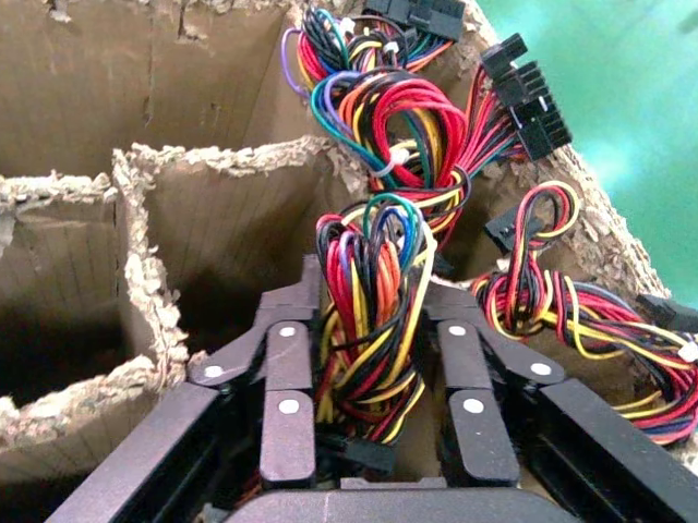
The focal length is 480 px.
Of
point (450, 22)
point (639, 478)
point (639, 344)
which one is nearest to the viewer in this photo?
point (639, 478)

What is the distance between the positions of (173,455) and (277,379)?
23 mm

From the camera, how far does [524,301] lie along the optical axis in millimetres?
186

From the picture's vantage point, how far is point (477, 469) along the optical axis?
7.3 centimetres

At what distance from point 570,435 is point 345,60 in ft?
0.530

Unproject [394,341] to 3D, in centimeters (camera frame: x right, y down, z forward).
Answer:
(1.1, 2.0, 11.8)

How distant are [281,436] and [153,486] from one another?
2.2cm

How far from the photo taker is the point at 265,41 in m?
0.242

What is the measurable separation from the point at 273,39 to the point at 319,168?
8.2cm

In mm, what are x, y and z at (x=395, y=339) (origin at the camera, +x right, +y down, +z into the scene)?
(11, 19, 118)

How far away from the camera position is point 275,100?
0.252 meters

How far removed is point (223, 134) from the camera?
0.285 meters

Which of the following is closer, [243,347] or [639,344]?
[243,347]

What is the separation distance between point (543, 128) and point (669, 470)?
0.150m

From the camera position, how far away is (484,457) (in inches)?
2.94

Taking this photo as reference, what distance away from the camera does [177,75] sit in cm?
24.0

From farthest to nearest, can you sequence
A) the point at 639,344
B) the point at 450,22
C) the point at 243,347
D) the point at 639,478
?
1. the point at 450,22
2. the point at 639,344
3. the point at 243,347
4. the point at 639,478

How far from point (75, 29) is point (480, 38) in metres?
0.193

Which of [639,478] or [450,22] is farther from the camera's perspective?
[450,22]

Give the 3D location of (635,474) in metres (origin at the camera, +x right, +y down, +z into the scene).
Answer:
(0.043, 0.032, 0.072)

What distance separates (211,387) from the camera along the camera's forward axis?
0.293ft

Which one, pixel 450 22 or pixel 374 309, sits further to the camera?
pixel 450 22

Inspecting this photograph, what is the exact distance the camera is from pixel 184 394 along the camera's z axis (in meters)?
0.087
